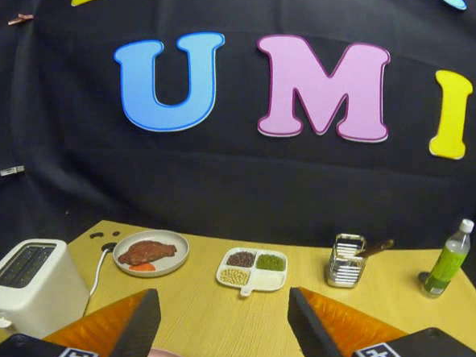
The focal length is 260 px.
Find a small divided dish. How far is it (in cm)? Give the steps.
Pixel: (238, 275)
Opposite edges: (218, 268), (286, 277)
Span in pixels = sqrt((286 - 218)^2 + (277 - 268)^2) = 69 px
Physical span ≈ 15.7 cm
Depth = focal length * physical span / span in pixels = 260 * 15.7 / 69 = 59.2 cm
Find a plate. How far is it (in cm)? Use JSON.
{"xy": [167, 264], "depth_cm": 61.7}
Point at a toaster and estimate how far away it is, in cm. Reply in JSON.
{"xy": [31, 292], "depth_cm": 27.8}
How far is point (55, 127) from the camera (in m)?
0.80
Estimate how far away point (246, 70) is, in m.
0.61
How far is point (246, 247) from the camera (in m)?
0.67
